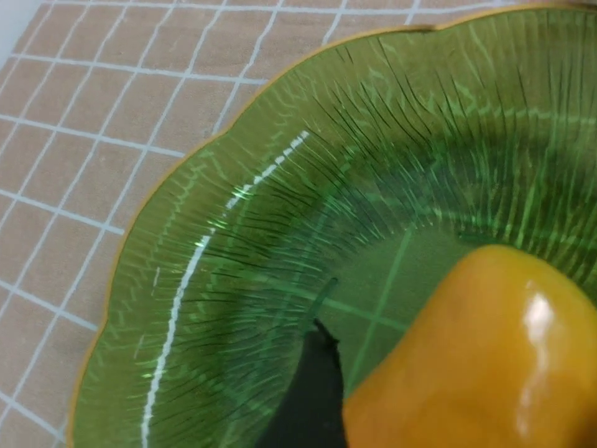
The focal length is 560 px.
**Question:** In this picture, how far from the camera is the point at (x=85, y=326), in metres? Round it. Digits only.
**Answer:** 0.27

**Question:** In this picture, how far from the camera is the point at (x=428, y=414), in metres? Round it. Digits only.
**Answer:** 0.14

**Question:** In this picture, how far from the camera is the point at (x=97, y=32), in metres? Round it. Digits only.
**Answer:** 0.38

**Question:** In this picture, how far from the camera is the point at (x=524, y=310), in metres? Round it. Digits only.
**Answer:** 0.14

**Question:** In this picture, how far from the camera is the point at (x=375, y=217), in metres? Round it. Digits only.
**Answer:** 0.24

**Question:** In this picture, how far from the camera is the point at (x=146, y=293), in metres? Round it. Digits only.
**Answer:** 0.22

